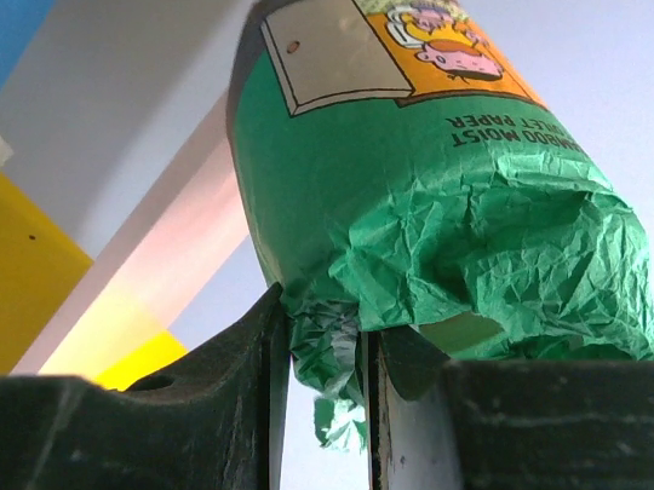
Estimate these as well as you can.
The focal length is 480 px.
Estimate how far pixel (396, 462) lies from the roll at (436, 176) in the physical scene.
roughly 5.7cm

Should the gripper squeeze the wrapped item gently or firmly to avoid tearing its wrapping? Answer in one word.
Gently

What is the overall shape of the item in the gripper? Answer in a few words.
Roughly cylindrical

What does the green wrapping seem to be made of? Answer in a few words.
Thin, crinkled paper

